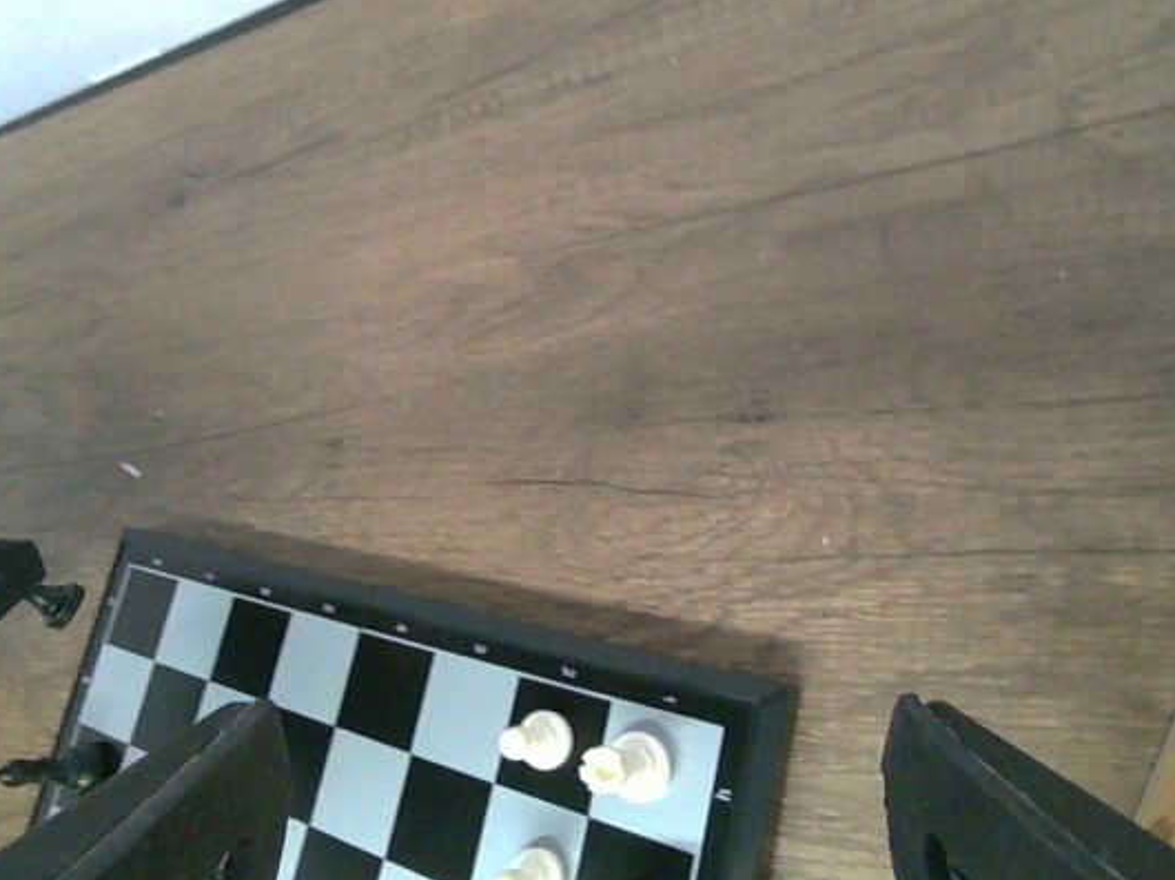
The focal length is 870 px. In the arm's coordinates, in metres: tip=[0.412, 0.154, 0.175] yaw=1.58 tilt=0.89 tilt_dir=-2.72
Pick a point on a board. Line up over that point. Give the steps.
Board: at (393, 688)
Spot straight below the gripper: (850, 763)
Gap right in the picture ≈ -0.138 m
Gap up in the picture ≈ 0.022 m
Picture right, in the arm's axes = (cos(yaw), sin(yaw)) = (cos(1.58), sin(1.58)) = (-0.009, 1.000)
Picture up, in the arm's axes = (-sin(yaw), cos(yaw)) = (-1.000, -0.009)
Move = gap right · picture right + gap up · picture up = -0.138 · (-0.009, 1.000) + 0.022 · (-1.000, -0.009) = (-0.021, -0.138) m
New position = tip + move = (0.412, 0.154) + (-0.021, -0.138) = (0.391, 0.016) m
Length of the move = √((-0.021)² + (-0.138)²) = 0.140 m
Already lined up (within 0.02 m)? 0.140 ≥ 0.02, so no
